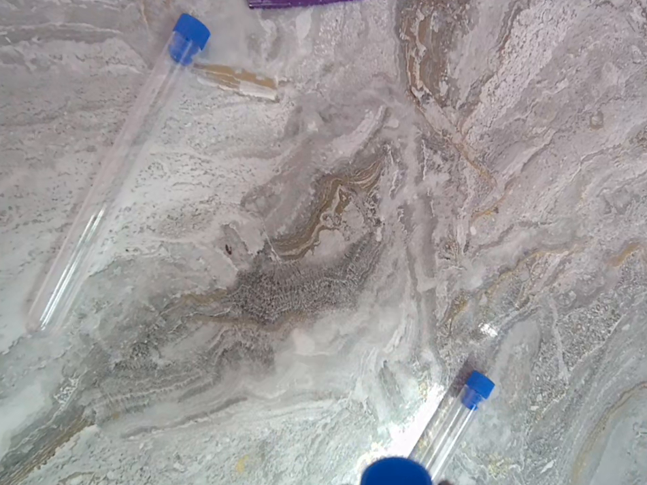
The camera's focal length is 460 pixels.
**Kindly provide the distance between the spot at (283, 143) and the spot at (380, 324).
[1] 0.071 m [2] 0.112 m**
[2]

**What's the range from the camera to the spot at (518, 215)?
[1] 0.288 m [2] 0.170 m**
[1]

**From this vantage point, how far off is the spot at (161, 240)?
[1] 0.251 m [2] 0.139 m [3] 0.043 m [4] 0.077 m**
[1]

